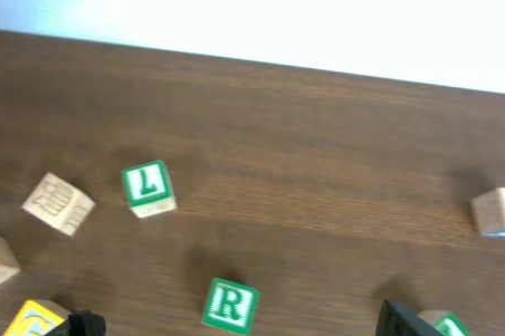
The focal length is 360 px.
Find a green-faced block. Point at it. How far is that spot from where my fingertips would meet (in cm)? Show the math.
Where the fingertips would meet: pixel (225, 329), depth ≈ 9.5 cm
Green-faced block: pixel (229, 313), depth ≈ 23.4 cm
Forward = object depth − fingertip depth = 23.4 − 9.5 = 13.9 cm
Right of the fingertips ≈ 0.2 cm
Down from the fingertips ≈ 3.9 cm
Straight-line distance = √(forward² + right² + down²) = √(13.9² + 0.2² + 3.9²) = 14.4 cm
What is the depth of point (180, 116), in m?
0.312
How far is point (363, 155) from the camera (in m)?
0.304
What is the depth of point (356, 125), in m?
0.313
